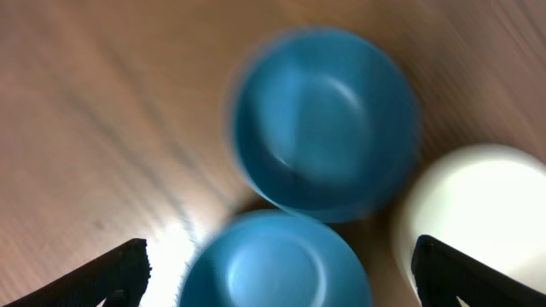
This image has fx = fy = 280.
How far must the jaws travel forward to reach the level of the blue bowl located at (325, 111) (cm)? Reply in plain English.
Approximately 22.7 cm.

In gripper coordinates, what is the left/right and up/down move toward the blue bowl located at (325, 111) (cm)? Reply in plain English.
The gripper should go 5.6 cm right and 2.1 cm down.

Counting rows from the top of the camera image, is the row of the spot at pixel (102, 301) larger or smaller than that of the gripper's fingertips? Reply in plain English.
The row number is larger for the spot at pixel (102, 301).

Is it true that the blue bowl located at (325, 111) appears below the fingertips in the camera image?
No.

